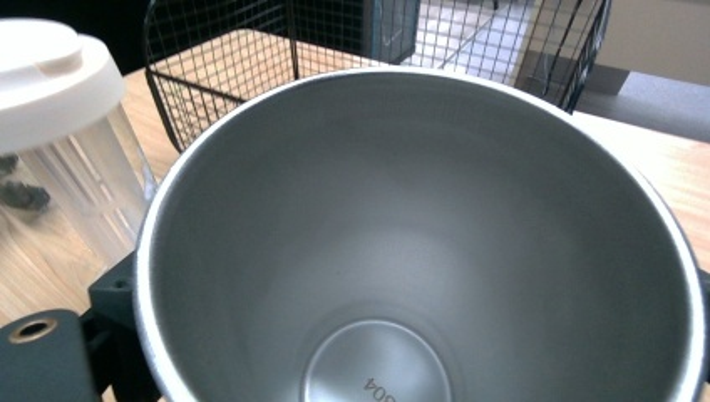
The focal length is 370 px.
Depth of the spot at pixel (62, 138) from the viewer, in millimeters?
165mm
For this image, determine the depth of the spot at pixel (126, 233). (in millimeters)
216mm
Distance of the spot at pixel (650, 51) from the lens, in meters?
1.310m
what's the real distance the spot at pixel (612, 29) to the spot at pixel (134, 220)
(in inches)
65.3in
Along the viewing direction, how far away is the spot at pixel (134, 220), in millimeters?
216mm
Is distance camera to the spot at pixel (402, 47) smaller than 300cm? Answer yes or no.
Yes
